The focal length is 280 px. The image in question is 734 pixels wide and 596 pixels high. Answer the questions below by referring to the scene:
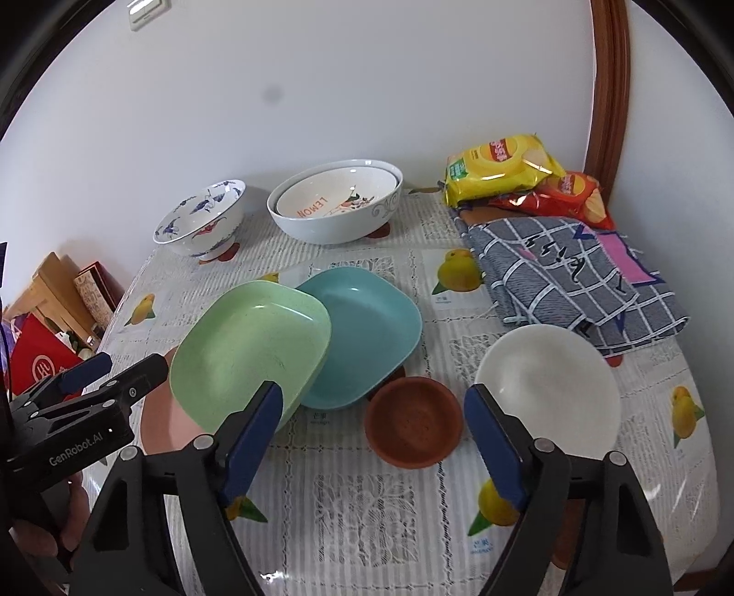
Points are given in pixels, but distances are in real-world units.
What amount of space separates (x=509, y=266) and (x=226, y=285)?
1.162ft

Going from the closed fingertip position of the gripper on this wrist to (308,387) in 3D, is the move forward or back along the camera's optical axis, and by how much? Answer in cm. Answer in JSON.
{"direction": "forward", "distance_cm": 5.6}

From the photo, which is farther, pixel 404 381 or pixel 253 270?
pixel 253 270

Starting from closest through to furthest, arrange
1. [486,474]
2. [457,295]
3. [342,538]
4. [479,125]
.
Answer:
1. [342,538]
2. [486,474]
3. [457,295]
4. [479,125]

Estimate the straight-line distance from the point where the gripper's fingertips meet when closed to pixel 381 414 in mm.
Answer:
86

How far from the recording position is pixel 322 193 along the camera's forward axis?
0.435m

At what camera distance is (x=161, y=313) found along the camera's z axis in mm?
342

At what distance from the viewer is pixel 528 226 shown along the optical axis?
0.293 metres

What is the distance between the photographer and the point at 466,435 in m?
0.205

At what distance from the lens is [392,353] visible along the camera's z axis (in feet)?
0.830

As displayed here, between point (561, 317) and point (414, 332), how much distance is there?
0.423ft

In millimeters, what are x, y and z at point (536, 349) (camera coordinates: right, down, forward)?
(129, 29, 195)

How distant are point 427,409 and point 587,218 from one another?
347 mm

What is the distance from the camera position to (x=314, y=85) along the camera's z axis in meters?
0.337

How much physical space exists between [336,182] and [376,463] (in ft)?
1.356

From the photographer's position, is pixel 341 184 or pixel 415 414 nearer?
pixel 415 414

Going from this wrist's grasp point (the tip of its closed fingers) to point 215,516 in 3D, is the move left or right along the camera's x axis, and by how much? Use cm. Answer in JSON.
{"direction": "left", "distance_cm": 3.7}

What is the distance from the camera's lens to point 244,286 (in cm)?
25.7

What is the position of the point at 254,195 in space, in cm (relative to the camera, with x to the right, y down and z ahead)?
(-22.6, -22.2, 47.3)

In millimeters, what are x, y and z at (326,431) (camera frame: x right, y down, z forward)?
(-39, 100, 221)

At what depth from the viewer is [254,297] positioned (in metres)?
0.260

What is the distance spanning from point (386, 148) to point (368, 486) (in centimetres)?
48.1

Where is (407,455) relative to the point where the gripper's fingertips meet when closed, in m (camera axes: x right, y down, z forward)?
(0.023, 0.065, 0.053)

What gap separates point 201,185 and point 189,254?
185 mm

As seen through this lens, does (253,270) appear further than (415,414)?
Yes

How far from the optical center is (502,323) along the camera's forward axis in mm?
265

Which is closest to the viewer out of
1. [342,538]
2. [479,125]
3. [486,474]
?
[342,538]
